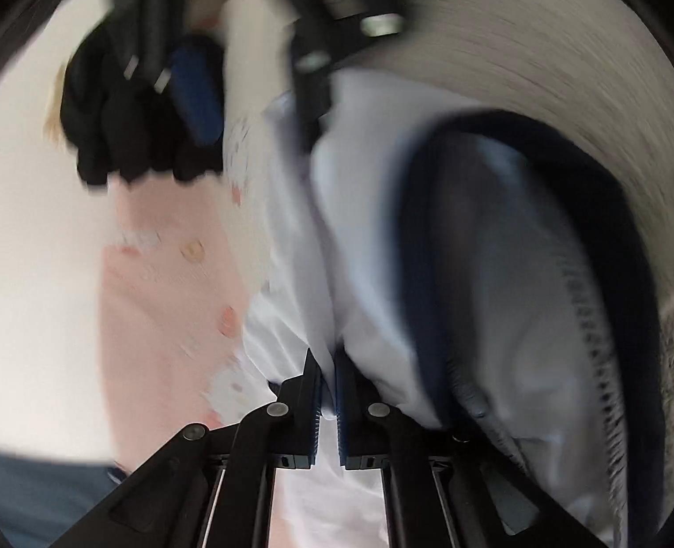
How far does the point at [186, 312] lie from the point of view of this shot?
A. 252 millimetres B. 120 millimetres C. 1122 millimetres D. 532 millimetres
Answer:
D
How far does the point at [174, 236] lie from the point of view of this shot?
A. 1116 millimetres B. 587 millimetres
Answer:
B
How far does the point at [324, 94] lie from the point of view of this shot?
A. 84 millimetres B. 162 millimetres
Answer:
A
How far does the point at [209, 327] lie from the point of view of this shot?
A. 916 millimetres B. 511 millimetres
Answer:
B
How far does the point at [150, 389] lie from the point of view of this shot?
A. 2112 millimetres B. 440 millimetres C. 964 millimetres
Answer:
B
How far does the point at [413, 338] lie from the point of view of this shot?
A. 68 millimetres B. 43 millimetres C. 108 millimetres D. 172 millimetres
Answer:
A
